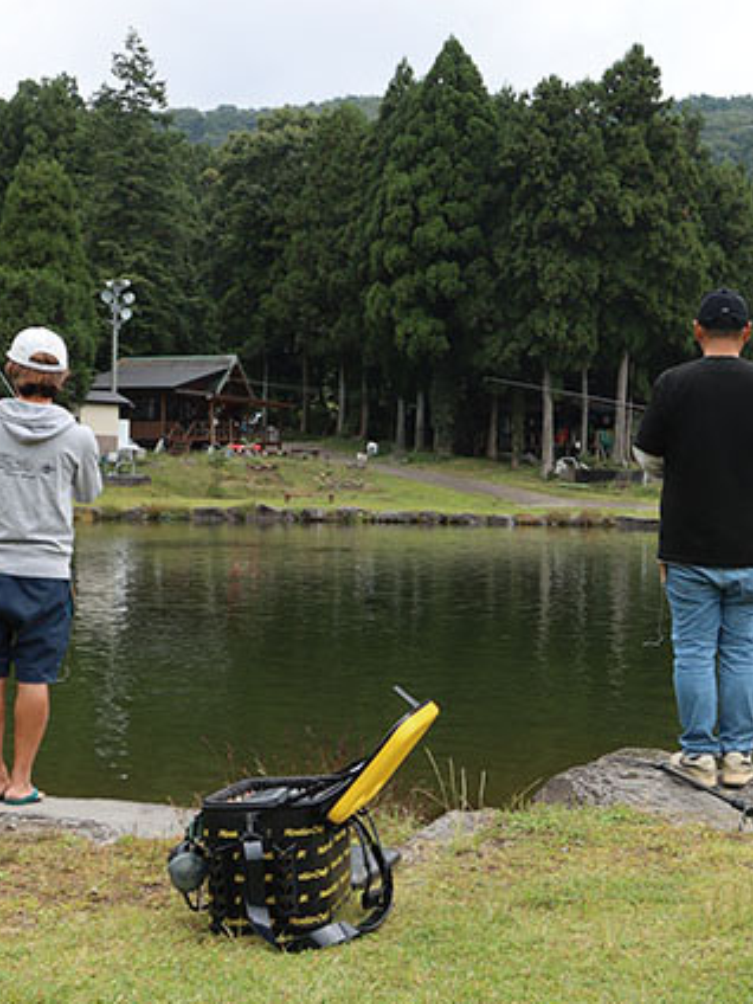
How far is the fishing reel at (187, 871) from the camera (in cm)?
328.7
